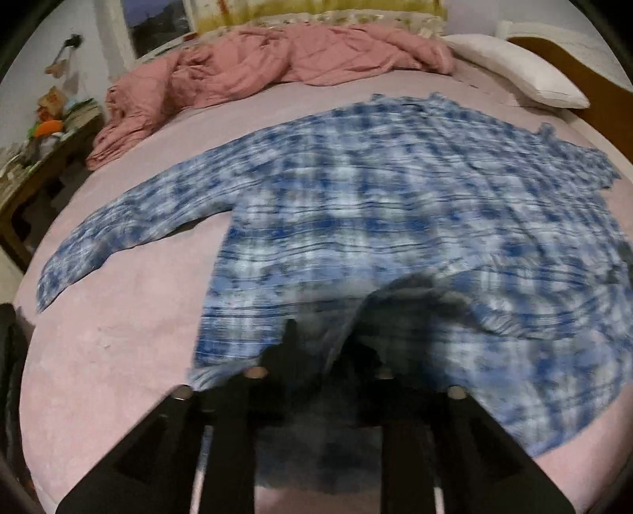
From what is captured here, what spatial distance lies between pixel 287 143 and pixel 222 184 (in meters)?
0.12

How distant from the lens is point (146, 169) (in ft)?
1.28

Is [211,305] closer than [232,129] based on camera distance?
Yes

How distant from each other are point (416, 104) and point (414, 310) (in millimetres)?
452

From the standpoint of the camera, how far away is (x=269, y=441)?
10.0cm

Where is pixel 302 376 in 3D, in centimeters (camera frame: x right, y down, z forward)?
(-0.7, 6.0, 12.0)

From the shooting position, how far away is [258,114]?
18.28 inches

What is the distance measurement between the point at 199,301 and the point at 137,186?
303 millimetres

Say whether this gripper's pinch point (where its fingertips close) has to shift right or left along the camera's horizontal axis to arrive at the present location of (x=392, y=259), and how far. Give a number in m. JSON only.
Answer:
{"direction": "right", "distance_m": 0.057}

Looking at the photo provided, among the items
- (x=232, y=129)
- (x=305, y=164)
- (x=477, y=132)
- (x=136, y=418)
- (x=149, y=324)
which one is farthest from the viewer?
(x=232, y=129)

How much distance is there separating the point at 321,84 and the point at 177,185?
58.9 cm

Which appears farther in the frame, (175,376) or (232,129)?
(232,129)

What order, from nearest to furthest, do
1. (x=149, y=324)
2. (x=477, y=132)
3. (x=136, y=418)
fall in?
(x=136, y=418) < (x=149, y=324) < (x=477, y=132)

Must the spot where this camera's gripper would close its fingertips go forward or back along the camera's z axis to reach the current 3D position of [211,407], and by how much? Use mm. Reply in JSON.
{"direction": "back", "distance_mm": 68}

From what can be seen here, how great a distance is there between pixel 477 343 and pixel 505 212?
0.15 m

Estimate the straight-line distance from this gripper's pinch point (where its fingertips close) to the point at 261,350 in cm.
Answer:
3.5

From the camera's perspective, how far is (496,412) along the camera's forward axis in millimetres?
87

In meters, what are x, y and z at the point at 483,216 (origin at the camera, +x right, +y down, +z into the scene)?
(0.157, -0.044, 0.184)

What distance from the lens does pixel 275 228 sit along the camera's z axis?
196 millimetres

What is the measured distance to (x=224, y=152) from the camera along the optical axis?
0.33 m

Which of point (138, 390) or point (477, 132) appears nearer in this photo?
point (138, 390)

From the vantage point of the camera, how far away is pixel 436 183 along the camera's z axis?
22.4 centimetres

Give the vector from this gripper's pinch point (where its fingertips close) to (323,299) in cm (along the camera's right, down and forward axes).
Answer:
(0.5, -1.3, 2.0)

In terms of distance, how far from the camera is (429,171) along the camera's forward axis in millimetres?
241

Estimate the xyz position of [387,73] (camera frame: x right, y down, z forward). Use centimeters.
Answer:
(27.1, -70.9, 66.4)

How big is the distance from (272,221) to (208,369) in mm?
127

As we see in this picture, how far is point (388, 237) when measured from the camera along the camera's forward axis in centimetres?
18.5
